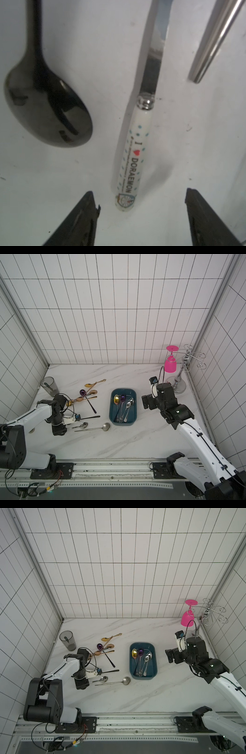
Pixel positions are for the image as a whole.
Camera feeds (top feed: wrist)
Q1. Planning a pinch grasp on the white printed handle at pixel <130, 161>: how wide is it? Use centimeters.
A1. 1.2 centimeters.

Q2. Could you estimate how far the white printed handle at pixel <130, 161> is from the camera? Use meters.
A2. 0.089 meters.

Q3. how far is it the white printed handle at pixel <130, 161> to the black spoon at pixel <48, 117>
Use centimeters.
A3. 4.9 centimeters.

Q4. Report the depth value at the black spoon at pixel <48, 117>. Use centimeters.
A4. 8.2 centimeters.

